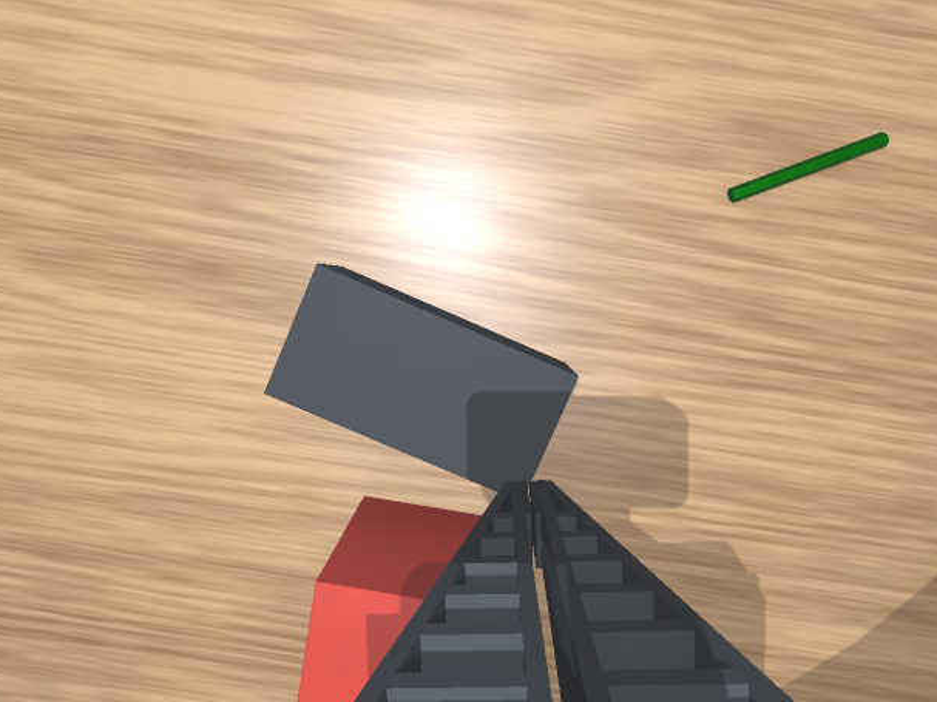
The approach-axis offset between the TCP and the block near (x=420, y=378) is 5 cm.
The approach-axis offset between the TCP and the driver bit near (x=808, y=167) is 9 cm.
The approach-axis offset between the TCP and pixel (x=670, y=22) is 9 cm.
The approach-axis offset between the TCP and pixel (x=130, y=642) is 8 cm.
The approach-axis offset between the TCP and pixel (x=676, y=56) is 9 cm.
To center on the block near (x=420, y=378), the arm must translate left.
